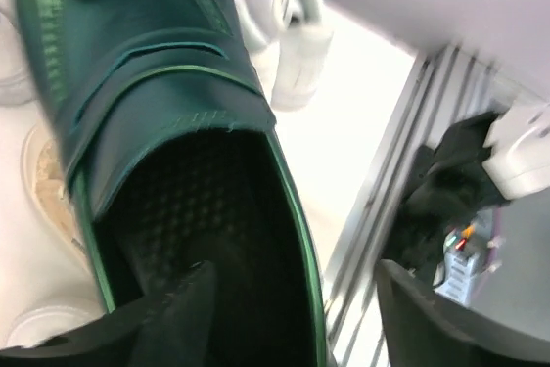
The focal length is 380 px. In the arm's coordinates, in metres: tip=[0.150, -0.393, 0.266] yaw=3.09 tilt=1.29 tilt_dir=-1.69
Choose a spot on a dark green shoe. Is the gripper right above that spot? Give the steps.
Dark green shoe: pixel (120, 115)
Spot straight below the gripper: (234, 340)
Gap right in the image ≈ -0.067 m
Gap up in the image ≈ 0.042 m
Image right, in the arm's axes = (cos(yaw), sin(yaw)) = (cos(3.09), sin(3.09)) = (-0.999, 0.052)
Image up, in the arm's axes = (-sin(yaw), cos(yaw)) = (-0.052, -0.999)
Move = gap right × image right + gap up × image up = -0.067 × (-0.999, 0.052) + 0.042 × (-0.052, -0.999) = (0.065, -0.045) m
Goal = tip + move = (0.150, -0.393) + (0.065, -0.045) = (0.215, -0.438) m
Length of the move = √(0.065² + (-0.045)²) = 0.079 m
Lined up (within 0.02 m)? 0.079 ≥ 0.02, so no
